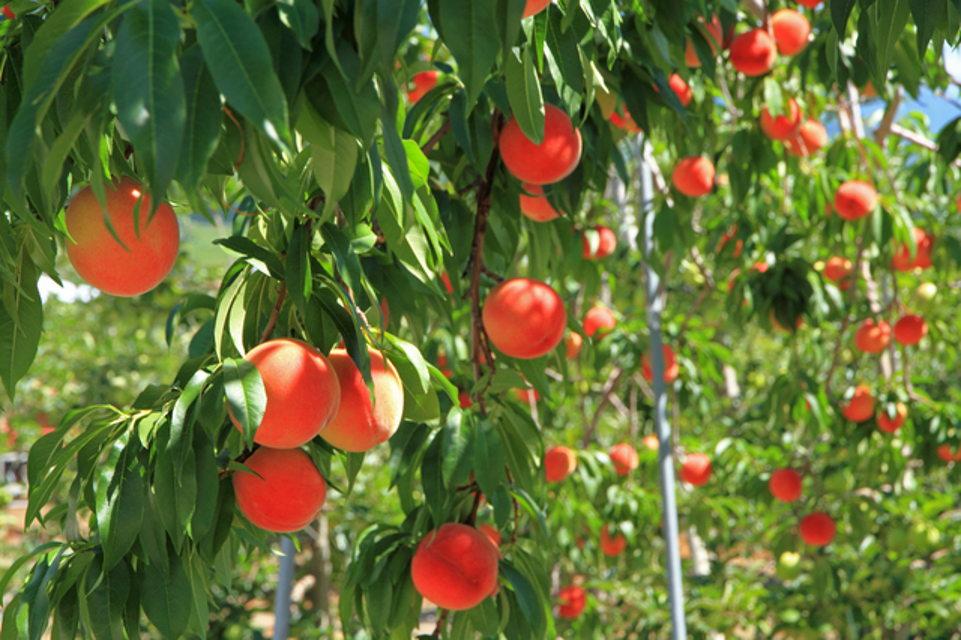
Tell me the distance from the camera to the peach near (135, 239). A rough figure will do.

38 inches

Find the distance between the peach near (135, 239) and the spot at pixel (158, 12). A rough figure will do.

12 inches

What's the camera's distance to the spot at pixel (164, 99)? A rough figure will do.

27 inches

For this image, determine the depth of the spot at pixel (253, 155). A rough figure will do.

31 inches

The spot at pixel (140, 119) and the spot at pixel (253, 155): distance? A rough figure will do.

5 inches

